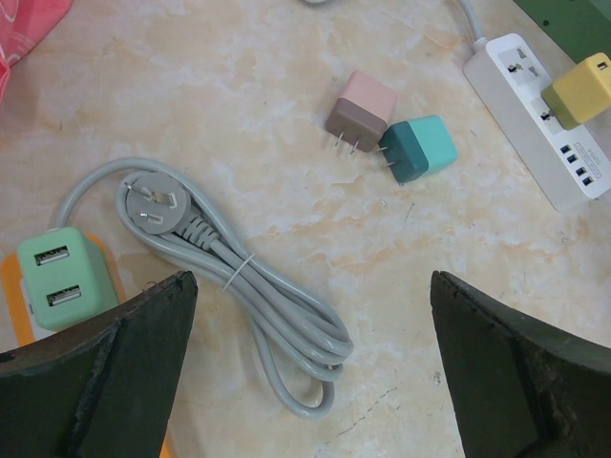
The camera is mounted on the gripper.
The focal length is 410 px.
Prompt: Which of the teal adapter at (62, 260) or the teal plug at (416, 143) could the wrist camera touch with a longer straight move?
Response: the teal plug

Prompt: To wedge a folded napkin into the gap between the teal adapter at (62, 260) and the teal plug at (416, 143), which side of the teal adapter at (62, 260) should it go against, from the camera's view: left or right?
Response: right

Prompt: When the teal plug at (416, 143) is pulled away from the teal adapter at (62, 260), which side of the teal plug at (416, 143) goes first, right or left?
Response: right

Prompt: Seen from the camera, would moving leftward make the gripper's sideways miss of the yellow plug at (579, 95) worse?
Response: yes

